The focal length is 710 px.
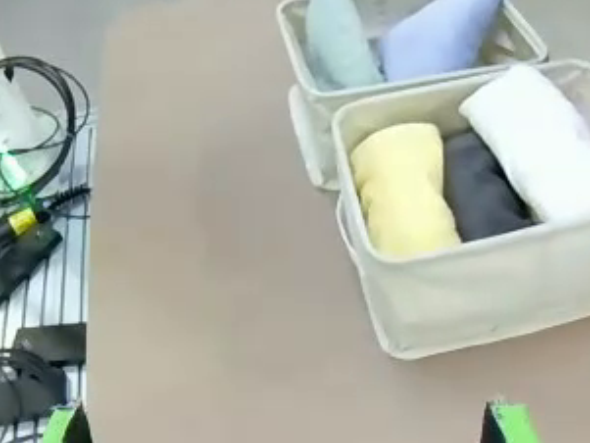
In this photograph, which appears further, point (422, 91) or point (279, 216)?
point (279, 216)

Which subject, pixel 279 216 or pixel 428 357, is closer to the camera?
pixel 428 357

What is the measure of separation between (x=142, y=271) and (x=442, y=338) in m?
0.343

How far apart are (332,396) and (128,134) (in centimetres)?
50.9

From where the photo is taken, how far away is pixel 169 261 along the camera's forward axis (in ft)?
2.562

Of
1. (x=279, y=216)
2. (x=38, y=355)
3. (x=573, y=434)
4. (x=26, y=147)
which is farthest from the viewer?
(x=26, y=147)

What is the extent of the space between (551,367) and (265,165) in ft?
1.381

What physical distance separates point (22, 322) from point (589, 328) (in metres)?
0.737

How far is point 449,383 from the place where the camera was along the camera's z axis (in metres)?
0.614

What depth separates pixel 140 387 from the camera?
0.672 metres

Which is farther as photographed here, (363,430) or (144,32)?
(144,32)

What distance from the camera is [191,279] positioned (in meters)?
0.757

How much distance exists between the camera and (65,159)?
3.865 ft

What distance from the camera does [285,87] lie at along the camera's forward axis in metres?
0.970

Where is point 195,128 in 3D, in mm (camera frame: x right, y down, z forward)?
(-133, -124, 940)

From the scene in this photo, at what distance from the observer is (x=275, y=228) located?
0.786 meters

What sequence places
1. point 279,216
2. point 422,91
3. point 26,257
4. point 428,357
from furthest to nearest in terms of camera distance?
1. point 26,257
2. point 279,216
3. point 422,91
4. point 428,357

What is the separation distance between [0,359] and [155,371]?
0.328 metres

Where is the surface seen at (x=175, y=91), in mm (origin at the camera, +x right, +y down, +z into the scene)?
(-173, -188, 1014)

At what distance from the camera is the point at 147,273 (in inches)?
30.48

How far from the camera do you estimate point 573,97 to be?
700 millimetres

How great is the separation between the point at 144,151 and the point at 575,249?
1.908 ft

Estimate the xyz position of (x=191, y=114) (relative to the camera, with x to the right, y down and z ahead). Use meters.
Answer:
(-0.143, -0.146, 0.966)
